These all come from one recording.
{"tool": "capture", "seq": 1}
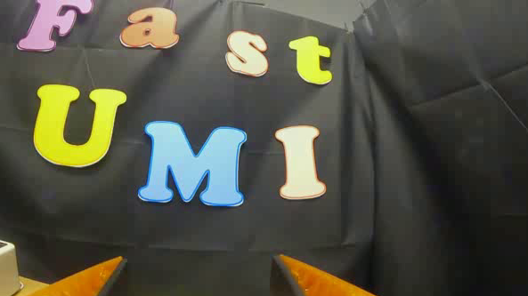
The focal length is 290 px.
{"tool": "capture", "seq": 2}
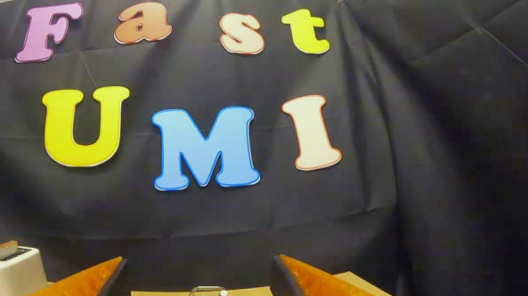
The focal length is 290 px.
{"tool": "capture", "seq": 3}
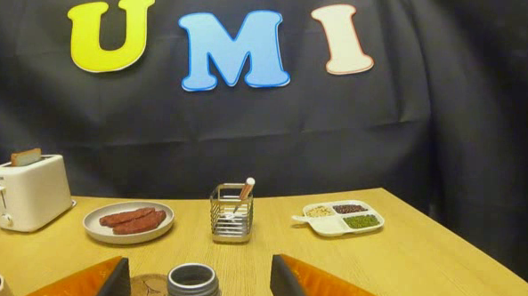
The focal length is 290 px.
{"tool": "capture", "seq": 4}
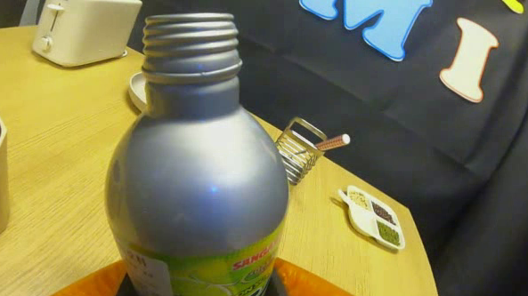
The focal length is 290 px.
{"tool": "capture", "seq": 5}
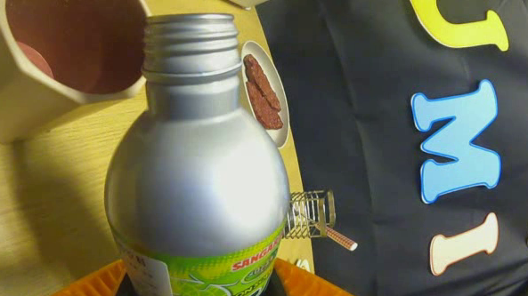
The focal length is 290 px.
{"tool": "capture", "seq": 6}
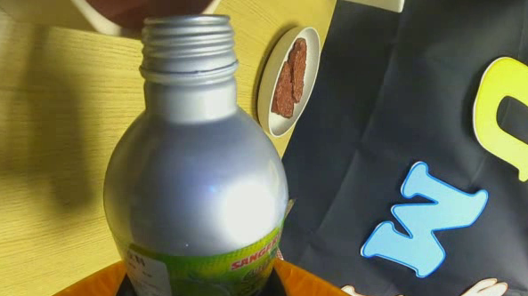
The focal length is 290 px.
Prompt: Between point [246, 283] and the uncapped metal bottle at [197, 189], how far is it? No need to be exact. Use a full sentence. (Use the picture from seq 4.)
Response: distance from the uncapped metal bottle at [197, 189] to point [246, 283] is roughly 50 mm

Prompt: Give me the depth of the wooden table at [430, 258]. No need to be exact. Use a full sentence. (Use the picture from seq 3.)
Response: The distance between the camera and the wooden table at [430, 258] comes out to 359 mm.

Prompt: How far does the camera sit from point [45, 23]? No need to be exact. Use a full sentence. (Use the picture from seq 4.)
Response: Point [45, 23] is at a depth of 384 mm.

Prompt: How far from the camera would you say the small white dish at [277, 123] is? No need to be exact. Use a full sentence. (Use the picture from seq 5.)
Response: The estimated depth of the small white dish at [277, 123] from the camera is 519 mm.

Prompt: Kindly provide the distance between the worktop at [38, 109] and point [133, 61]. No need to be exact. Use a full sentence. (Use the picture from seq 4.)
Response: The distance from the worktop at [38, 109] to point [133, 61] is 339 mm.

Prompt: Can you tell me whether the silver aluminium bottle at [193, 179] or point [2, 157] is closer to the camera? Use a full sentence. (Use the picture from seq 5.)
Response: When the silver aluminium bottle at [193, 179] and point [2, 157] are compared by distance to the camera, the closer is the silver aluminium bottle at [193, 179].

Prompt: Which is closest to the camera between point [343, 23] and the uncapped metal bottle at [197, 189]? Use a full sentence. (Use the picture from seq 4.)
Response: Comparing point [343, 23] with the uncapped metal bottle at [197, 189], the nearer to the camera is the uncapped metal bottle at [197, 189].

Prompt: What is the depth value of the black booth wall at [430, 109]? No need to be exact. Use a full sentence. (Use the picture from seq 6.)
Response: In camera coordinates, the black booth wall at [430, 109] has a depth of 639 mm.

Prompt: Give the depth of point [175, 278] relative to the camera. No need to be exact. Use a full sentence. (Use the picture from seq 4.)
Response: The camera is separated from point [175, 278] by 80 mm.

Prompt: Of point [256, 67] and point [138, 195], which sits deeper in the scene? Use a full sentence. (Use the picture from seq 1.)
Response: Of the two, point [256, 67] and point [138, 195], the farther is point [256, 67].

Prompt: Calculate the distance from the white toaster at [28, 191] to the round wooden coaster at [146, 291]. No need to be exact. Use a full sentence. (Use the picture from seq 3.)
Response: The segment joining the white toaster at [28, 191] and the round wooden coaster at [146, 291] has a length of 408 mm.

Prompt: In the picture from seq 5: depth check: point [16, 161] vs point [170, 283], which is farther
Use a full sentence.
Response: For point [16, 161] versus point [170, 283], the deeper object is point [16, 161].

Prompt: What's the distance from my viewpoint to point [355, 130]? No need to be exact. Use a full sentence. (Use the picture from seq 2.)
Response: The depth of point [355, 130] is 925 mm.

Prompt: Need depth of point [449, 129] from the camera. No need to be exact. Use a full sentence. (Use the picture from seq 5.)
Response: Point [449, 129] lies at roughly 651 mm from the camera.

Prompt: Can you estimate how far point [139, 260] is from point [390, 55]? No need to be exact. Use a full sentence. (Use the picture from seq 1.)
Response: The distance from point [390, 55] to point [139, 260] is 1146 mm.

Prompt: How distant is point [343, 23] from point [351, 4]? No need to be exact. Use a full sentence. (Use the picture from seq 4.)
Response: Taking depth into account, point [351, 4] and point [343, 23] are 68 mm apart.

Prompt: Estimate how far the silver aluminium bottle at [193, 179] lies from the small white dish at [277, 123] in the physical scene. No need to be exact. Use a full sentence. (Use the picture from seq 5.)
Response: As the crow flies, the small white dish at [277, 123] to the silver aluminium bottle at [193, 179] is 452 mm.

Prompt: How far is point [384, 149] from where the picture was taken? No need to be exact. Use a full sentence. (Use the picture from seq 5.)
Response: From the lens, point [384, 149] is about 710 mm away.

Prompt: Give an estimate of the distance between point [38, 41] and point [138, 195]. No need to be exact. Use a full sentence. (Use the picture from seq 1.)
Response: In the real scene, point [38, 41] and point [138, 195] are separated by 805 mm, point to point.

